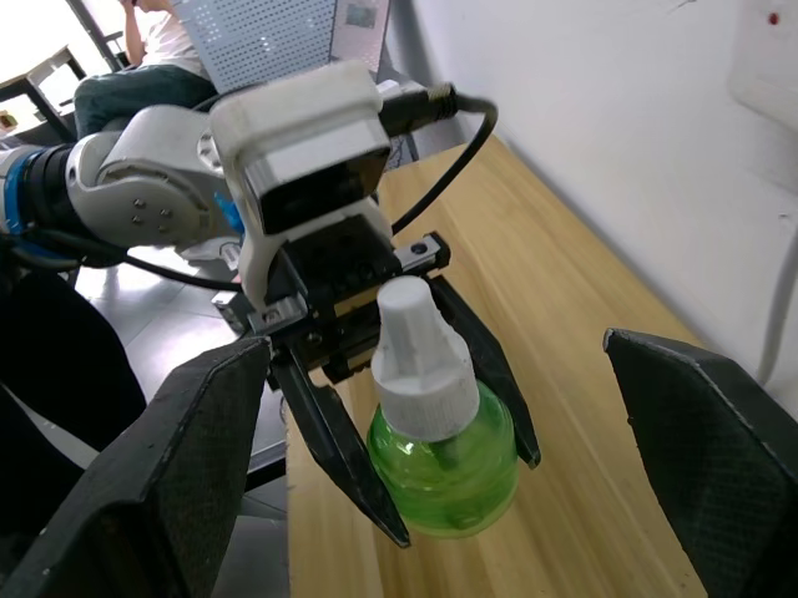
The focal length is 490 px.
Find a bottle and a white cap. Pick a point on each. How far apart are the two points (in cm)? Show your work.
Bottle: at (442, 436), depth ≈ 12.7 cm
White cap: at (422, 368), depth ≈ 12.1 cm
Offset across the image ≈ 2.0 cm
Depth offset = 12.7 - 12.1 = 0.6 cm
Distance = sqrt(offset across the image^2 + depth offset^2) = sqrt(2.0^2 + 0.6^2) = 2.1 cm
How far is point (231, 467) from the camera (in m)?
0.079
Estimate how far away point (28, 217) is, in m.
0.252
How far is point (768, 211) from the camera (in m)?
0.255
